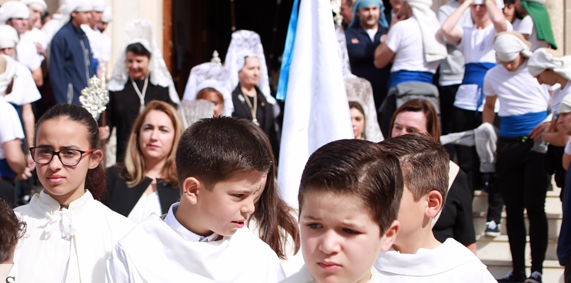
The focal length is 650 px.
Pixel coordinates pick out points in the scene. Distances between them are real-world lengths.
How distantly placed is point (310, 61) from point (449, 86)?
9.95 ft

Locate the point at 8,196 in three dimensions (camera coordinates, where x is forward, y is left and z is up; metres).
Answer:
(4.25, 1.82, -0.36)

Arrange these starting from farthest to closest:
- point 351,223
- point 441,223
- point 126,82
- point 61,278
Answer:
point 126,82 > point 441,223 > point 61,278 > point 351,223

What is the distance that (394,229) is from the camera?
179cm

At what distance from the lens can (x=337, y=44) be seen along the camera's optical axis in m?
3.70

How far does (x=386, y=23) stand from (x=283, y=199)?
4475 millimetres

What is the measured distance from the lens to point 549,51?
498 cm

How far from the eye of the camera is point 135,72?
6076 millimetres

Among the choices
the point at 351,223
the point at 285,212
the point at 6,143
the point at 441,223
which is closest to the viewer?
the point at 351,223

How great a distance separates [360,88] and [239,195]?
3828mm

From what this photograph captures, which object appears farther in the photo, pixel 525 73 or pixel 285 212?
pixel 525 73

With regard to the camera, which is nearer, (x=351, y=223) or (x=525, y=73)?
(x=351, y=223)

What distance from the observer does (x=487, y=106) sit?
568cm

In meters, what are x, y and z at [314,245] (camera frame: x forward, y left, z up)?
(1.64, -0.07, -0.26)

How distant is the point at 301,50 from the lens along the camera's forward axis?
3.68 metres

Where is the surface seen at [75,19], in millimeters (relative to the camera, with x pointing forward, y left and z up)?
(6416, 2076, 1208)

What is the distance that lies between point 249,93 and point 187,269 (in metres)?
4.69

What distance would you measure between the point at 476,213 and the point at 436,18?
1.93 meters

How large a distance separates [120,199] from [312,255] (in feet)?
7.86

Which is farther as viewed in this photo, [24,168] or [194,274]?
[24,168]

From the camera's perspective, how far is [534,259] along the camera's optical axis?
4.95m

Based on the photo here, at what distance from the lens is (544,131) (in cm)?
504

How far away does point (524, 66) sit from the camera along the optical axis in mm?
5500
